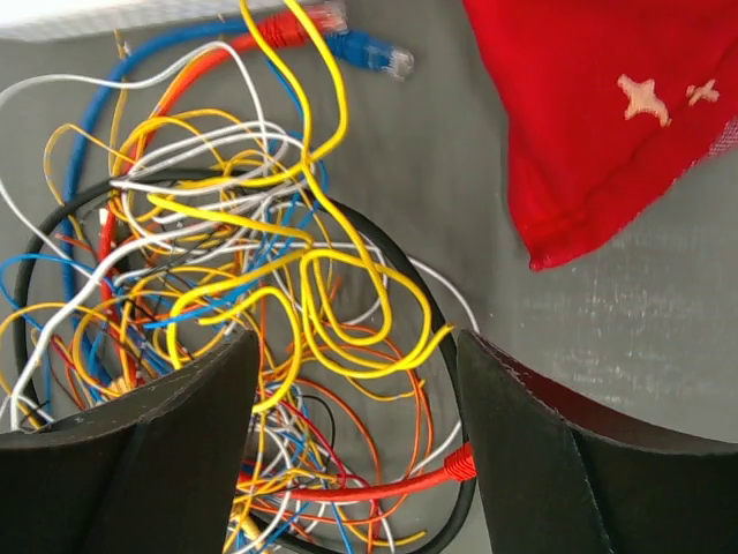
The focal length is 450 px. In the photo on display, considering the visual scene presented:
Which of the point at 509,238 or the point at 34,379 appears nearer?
the point at 509,238

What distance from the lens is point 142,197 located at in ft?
0.813

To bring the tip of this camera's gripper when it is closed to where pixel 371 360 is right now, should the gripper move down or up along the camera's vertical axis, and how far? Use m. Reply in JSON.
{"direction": "down", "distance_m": 0.020}

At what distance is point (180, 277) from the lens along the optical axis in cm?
24.5

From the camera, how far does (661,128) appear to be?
166 millimetres

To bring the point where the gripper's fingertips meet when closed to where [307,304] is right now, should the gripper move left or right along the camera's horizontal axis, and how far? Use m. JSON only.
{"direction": "left", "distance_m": 0.024}

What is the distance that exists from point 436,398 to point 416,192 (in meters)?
0.101

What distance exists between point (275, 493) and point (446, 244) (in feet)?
0.507

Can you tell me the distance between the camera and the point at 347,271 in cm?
22.8

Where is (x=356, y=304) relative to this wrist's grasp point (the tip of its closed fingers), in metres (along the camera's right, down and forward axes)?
(-0.002, -0.008, 0.079)

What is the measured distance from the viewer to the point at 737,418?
0.189m

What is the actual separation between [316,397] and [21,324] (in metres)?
0.203

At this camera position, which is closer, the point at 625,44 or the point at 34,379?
the point at 625,44

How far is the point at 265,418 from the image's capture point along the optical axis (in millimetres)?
240

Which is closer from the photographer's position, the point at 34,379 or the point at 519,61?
the point at 519,61

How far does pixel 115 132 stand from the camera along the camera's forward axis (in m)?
0.254

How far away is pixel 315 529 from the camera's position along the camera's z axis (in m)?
0.246

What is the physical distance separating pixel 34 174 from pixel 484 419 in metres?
0.303

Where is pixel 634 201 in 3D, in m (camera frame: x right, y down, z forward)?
(0.100, -0.030, 0.168)

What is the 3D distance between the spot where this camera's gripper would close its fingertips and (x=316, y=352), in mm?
65

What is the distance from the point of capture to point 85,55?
25.4 cm

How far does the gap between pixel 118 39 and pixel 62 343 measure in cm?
18.4

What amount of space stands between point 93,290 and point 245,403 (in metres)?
0.200

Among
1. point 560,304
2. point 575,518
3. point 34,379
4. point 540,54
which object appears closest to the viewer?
point 575,518

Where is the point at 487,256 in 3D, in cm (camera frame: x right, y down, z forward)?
(5.5, -1.1, 20.9)

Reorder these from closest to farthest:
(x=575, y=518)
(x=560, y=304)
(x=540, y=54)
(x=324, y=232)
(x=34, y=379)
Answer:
1. (x=575, y=518)
2. (x=540, y=54)
3. (x=560, y=304)
4. (x=324, y=232)
5. (x=34, y=379)

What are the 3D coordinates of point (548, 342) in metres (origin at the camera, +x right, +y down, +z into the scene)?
(0.082, 0.028, 0.206)
